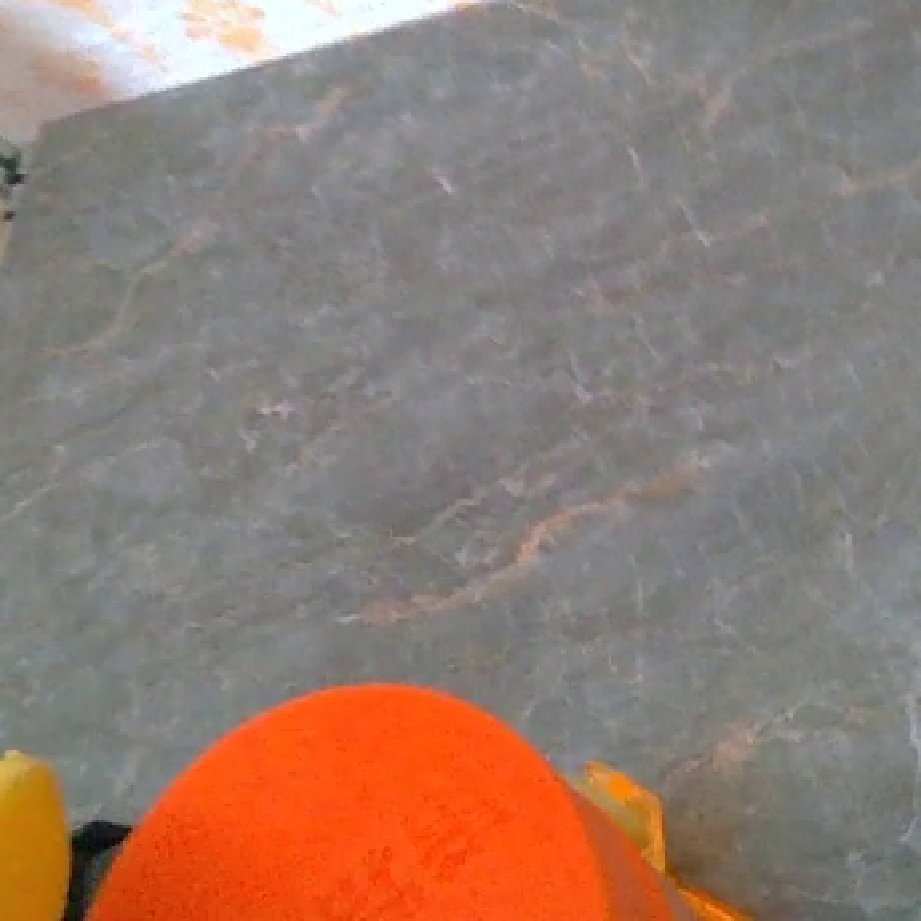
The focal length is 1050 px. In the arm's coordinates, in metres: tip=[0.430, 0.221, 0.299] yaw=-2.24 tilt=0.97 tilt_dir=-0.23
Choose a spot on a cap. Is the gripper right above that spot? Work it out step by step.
Cap: pixel (351, 884)
Spot straight below the gripper: (511, 813)
Error right in the picture ≈ -0.008 m
Error up in the picture ≈ -0.005 m
Picture right, in the arm's axes = (cos(yaw), sin(yaw)) = (cos(-2.24), sin(-2.24)) = (-0.620, -0.784)
Picture up, in the arm's axes = (-sin(yaw), cos(yaw)) = (0.784, -0.620)
Move = error right × picture right + error up × picture up = -0.008 × (-0.620, -0.784) + (-0.005) × (0.784, -0.620) = (0.001, 0.009) m
Target = tip + move = (0.430, 0.221) + (0.001, 0.009) = (0.431, 0.230) m
Distance to move = √(0.001² + 0.009²) = 0.009 m
Lined up (within 0.02 m)? 0.009 < 0.02, so yes
